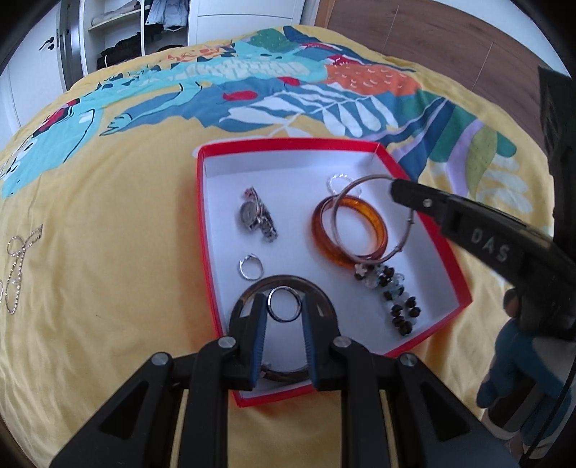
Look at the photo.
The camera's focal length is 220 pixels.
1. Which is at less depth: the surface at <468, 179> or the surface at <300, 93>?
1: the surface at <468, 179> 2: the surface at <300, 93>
1
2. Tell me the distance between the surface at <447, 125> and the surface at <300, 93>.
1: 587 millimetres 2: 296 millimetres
2
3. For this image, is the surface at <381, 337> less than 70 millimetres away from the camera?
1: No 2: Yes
1
